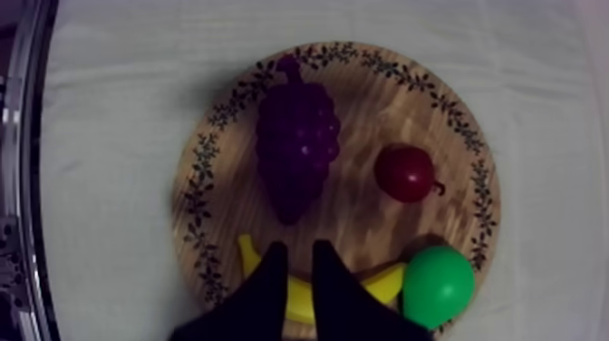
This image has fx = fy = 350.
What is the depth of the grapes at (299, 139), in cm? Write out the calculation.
True span ~ 6.3 cm
Edge pixels: (256, 139), (337, 139)
Apparent span = 337 - 256 = 81 px
Distance from the camera = focal length * true span / apparent span = 350 * 6.3 / 81 = 27.2 cm
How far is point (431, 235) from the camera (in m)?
0.327
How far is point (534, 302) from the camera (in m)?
0.355
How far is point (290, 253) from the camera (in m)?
0.303
